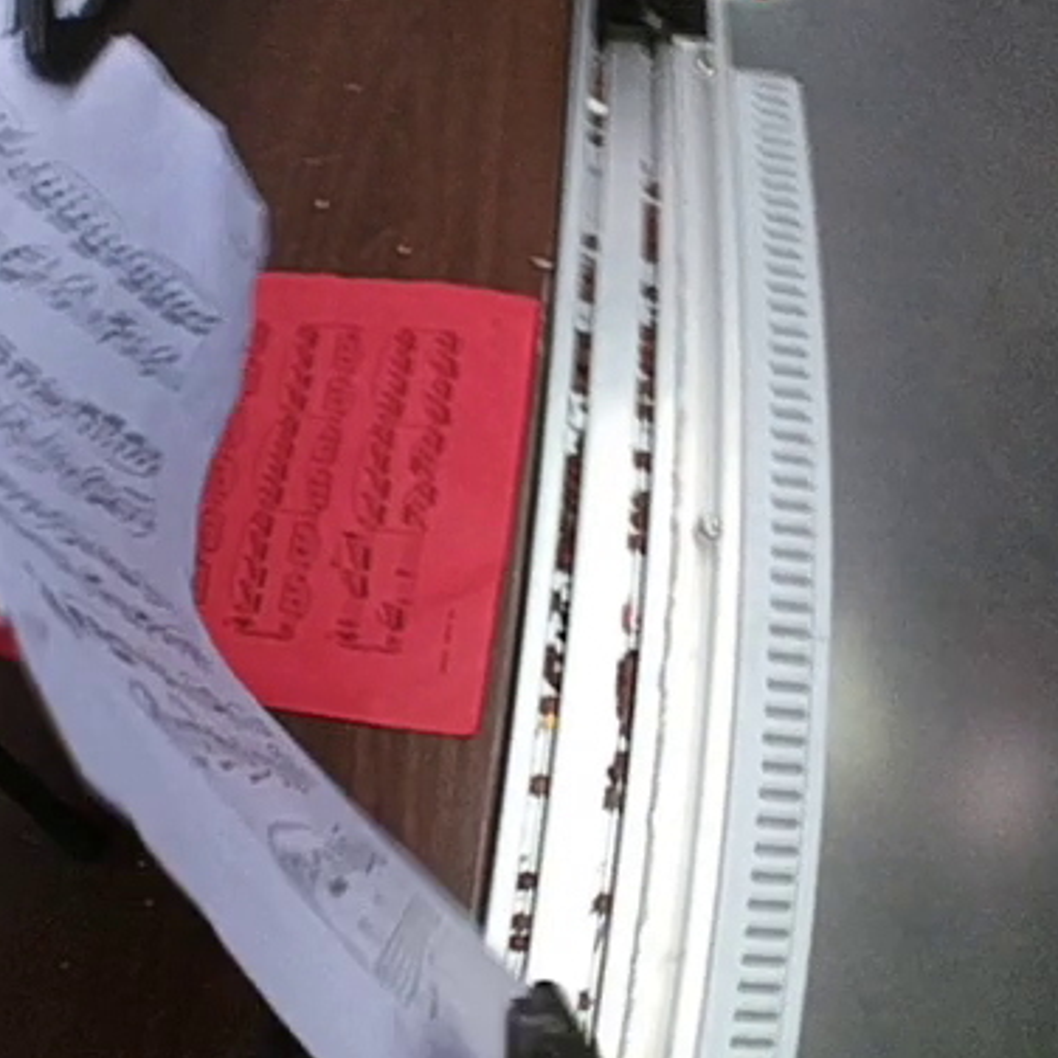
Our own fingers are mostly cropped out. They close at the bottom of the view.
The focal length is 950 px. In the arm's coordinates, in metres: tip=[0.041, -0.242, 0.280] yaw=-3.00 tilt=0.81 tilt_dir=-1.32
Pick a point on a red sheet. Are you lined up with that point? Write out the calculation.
Red sheet: pixel (370, 460)
Spot straight below the gripper: (508, 930)
Gap right in the image: about -0.055 m
Gap up in the image: about 0.200 m
Image right, in the arm's axes = (cos(yaw), sin(yaw)) = (cos(-3.00), sin(-3.00)) = (-0.990, -0.141)
Image up, in the arm's axes = (-sin(yaw), cos(yaw)) = (0.141, -0.990)
Move = gap right * image right + gap up * image up = -0.055 * (-0.990, -0.141) + 0.200 * (0.141, -0.990) = (0.083, -0.190) m
Goal = tip + move = (0.041, -0.242) + (0.083, -0.190) = (0.124, -0.432) m
Distance to move = sqrt(0.083^2 + (-0.190)^2) = 0.207 m
Lined up (within 0.02 m)? 0.207 >= 0.02, so no
